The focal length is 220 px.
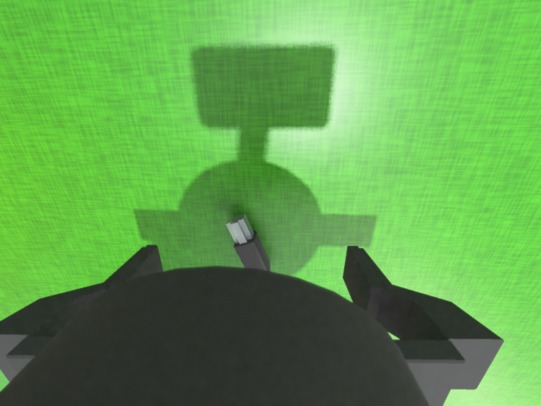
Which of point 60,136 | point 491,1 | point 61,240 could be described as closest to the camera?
point 491,1

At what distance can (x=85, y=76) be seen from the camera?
0.374ft

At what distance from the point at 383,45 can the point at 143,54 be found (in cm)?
11.3

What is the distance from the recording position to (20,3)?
10.3 cm

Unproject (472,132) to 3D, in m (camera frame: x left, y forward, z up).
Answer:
(-0.103, 0.113, 0.036)

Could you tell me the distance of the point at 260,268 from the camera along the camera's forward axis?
5.60 inches

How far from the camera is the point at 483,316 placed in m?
0.165

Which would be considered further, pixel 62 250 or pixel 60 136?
pixel 62 250

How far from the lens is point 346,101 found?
0.111m

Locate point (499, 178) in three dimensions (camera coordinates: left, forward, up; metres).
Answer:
(-0.125, 0.122, 0.013)

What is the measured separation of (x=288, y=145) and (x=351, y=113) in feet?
0.116

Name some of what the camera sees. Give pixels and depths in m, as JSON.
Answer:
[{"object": "plug", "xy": [248, 243], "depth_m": 0.135}]

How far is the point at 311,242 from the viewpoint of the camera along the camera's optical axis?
0.484ft

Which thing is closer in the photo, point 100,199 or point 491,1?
point 491,1

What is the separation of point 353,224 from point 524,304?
0.142 meters

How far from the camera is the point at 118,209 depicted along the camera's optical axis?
0.481 ft

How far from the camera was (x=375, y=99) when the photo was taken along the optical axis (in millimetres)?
110

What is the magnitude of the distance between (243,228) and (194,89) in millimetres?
79
